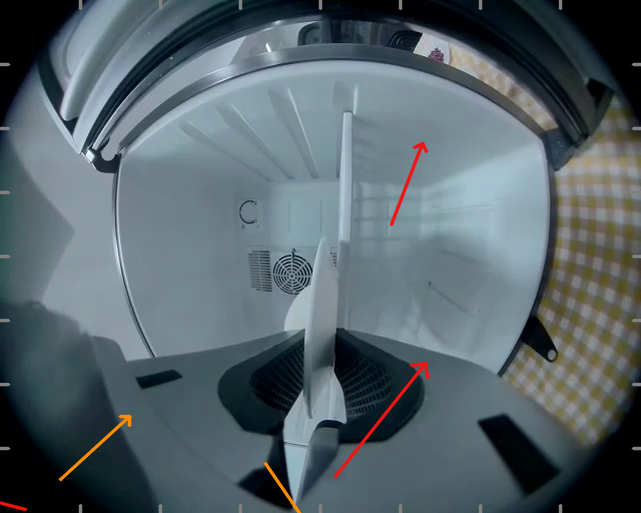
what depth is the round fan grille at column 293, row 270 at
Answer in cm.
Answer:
approximately 28.0 centimeters
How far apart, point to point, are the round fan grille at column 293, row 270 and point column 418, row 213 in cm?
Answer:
approximately 25.0 centimeters
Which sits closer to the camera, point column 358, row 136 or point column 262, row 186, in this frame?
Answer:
point column 358, row 136
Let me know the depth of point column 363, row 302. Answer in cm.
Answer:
approximately 28.8 centimeters
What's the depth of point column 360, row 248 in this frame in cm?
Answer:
approximately 26.7 centimeters
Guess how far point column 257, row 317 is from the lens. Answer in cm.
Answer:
approximately 32.3 centimeters
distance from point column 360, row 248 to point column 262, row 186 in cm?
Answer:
approximately 21.2 centimeters
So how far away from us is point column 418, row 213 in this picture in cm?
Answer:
approximately 24.1 centimeters
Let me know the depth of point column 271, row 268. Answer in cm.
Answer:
approximately 29.3 centimeters
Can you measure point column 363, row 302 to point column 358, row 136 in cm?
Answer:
approximately 26.9 centimeters
